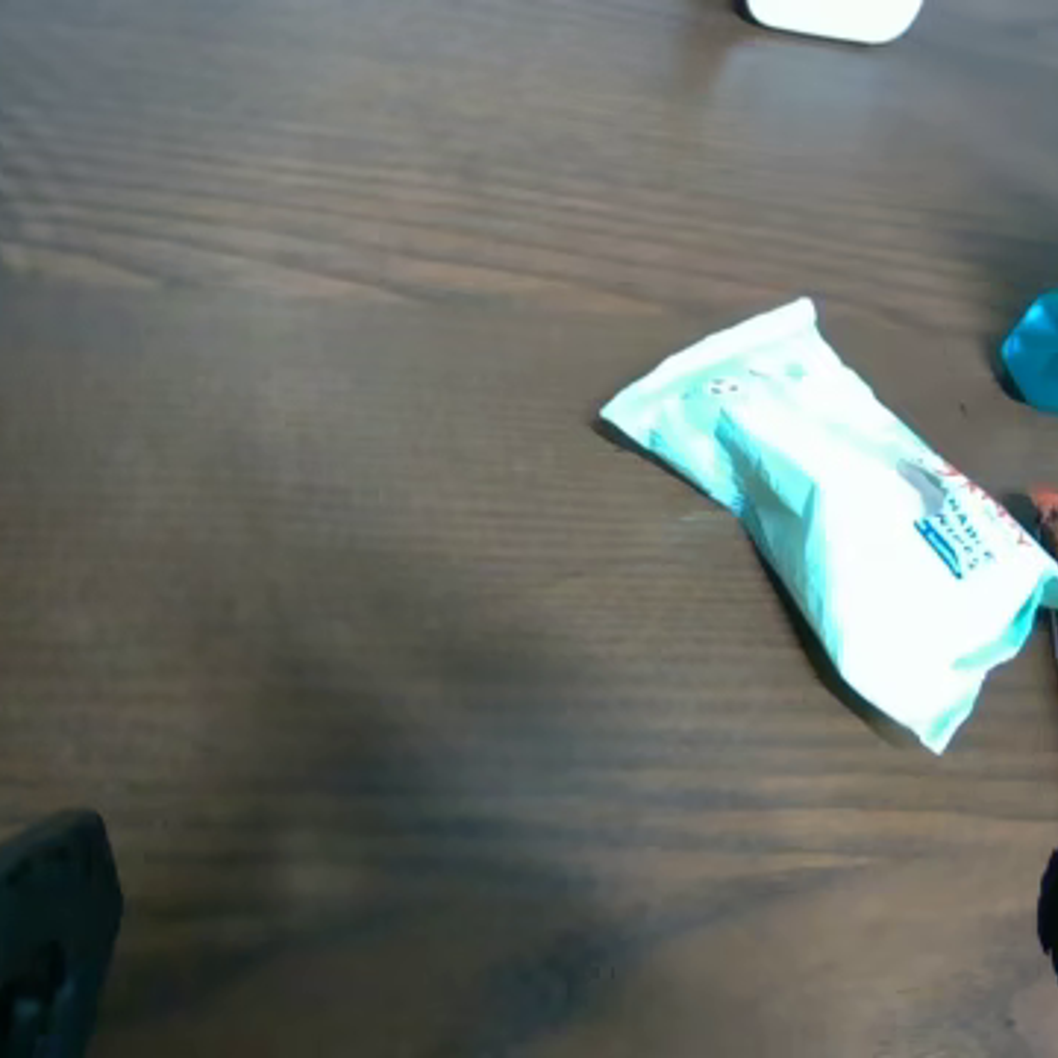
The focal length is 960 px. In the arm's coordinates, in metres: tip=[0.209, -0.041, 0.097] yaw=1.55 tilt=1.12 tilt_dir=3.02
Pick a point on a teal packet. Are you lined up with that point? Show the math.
Teal packet: pixel (915, 571)
Spot straight below the gripper: (452, 1048)
Gap right in the picture ≈ 0.100 m
Gap up in the picture ≈ 0.100 m
Picture right, in the arm's axes = (cos(yaw), sin(yaw)) = (cos(1.55), sin(1.55)) = (0.021, 1.000)
Picture up, in the arm's axes = (-sin(yaw), cos(yaw)) = (-1.000, 0.021)
Move = gap right × picture right + gap up × picture up = 0.100 × (0.021, 1.000) + 0.100 × (-1.000, 0.021) = (-0.098, 0.102) m
Goal = tip + move = (0.209, -0.041) + (-0.098, 0.102) = (0.111, 0.061) m
Length of the move = √((-0.098)² + 0.102²) = 0.141 m
Lined up (within 0.02 m)? 0.141 ≥ 0.02, so no
